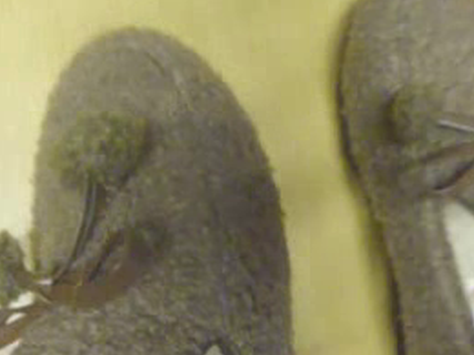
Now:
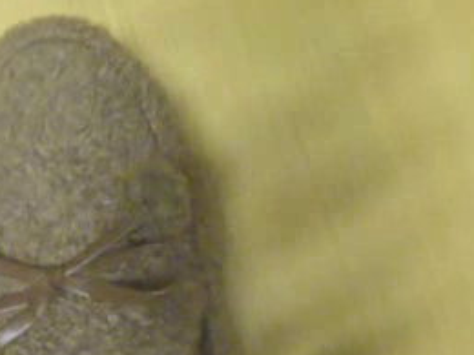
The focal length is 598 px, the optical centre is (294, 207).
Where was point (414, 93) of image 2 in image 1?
out of view
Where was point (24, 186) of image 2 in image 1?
[455, 72]
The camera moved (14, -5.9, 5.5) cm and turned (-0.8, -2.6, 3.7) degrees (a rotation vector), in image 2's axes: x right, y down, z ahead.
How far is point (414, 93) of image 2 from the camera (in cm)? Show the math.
Same point in image 1: out of view, so can't triangulate
Depth by eye ≈ 27.0 cm
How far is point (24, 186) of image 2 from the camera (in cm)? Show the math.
Same point in image 1: (455, 72)
Lens distortion: too large to triangulate
Depth by eye ≈ 15.4 cm
